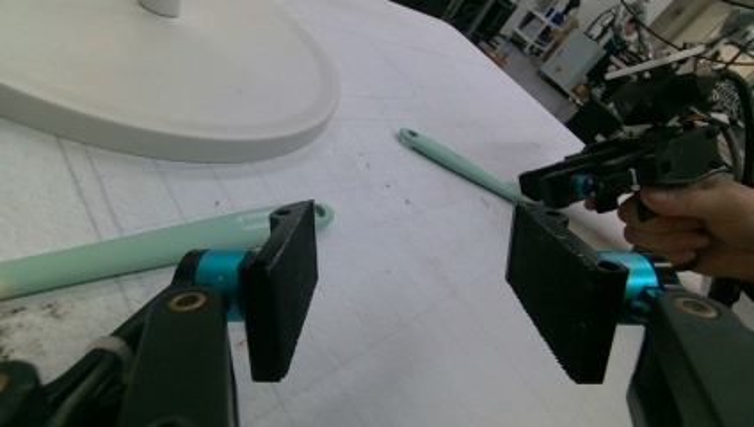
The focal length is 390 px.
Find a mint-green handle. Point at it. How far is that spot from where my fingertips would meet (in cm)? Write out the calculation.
Where the fingertips would meet: at (410, 238), depth ≈ 11.4 cm
Mint-green handle: at (153, 249), depth ≈ 11.7 cm
Forward = object depth - fingertip depth = 11.7 - 11.4 = 0.3 cm
Right of the fingertips ≈ -7.8 cm
Down from the fingertips ≈ 0.4 cm
Total distance = √(forward² + right² + down²) = √(0.3² + (-7.8)² + 0.4²) = 7.8 cm
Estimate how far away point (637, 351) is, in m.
0.237
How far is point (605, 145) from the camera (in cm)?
30.0
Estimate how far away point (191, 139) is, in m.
0.150
